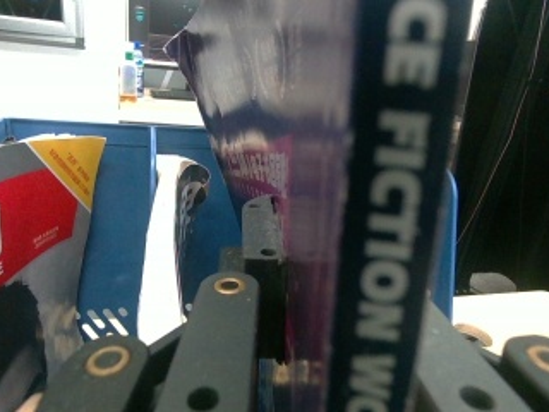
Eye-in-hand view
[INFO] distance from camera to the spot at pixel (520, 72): 136 centimetres
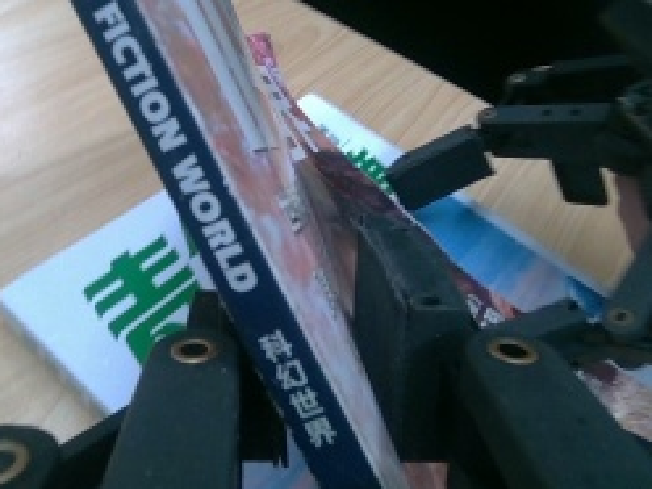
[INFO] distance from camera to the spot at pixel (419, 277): 9 centimetres
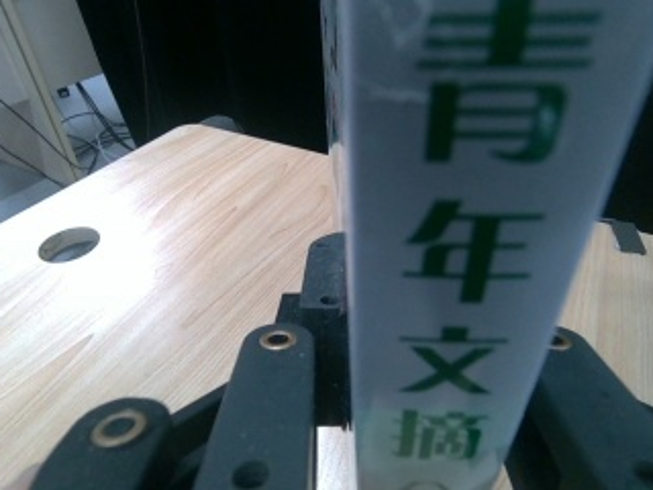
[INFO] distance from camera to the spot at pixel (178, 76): 143 centimetres
